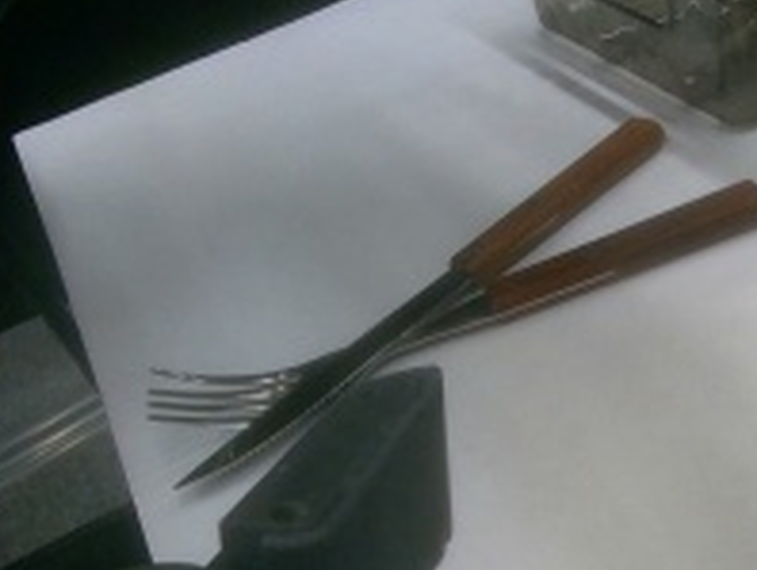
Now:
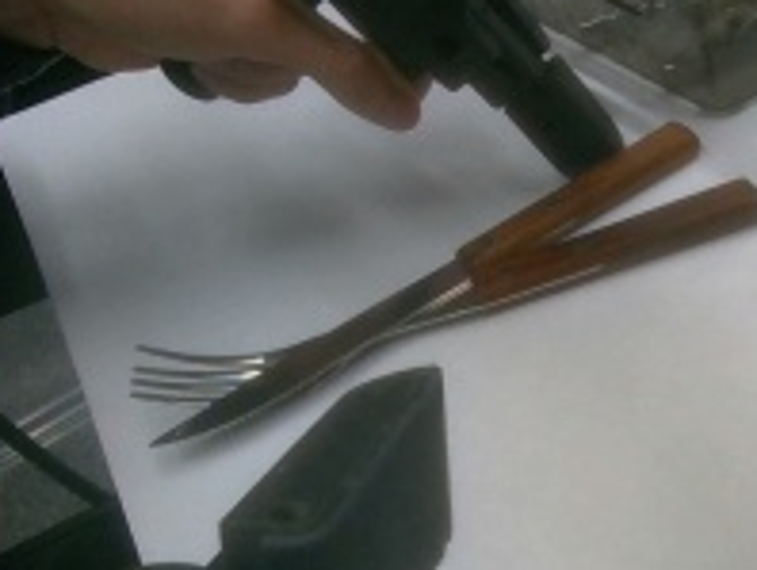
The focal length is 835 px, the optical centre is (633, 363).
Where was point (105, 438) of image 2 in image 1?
[120, 441]
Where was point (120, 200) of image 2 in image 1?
[142, 211]
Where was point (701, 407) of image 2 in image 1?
[719, 428]
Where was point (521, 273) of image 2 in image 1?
[539, 289]
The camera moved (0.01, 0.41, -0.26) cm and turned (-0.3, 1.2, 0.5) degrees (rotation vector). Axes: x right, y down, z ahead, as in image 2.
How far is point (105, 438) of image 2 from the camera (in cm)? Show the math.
Same point in image 1: (120, 441)
Lens distortion: small
Corrected for the turn = (120, 441) rotated by (0.3, -1.2, -0.5) degrees = (97, 442)
Parallax in x = 97 - 105 = -8 px, too small to triangulate
Estimated depth ≈ 25.9 cm
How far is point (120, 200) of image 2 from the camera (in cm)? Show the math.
Same point in image 1: (142, 211)
Lens distortion: small
Corrected for the turn = (142, 211) rotated by (0.3, -1.2, -0.5) degrees = (116, 209)
Parallax in y = 209 - 200 = 9 px, too small to triangulate
Estimated depth ≈ 34.7 cm
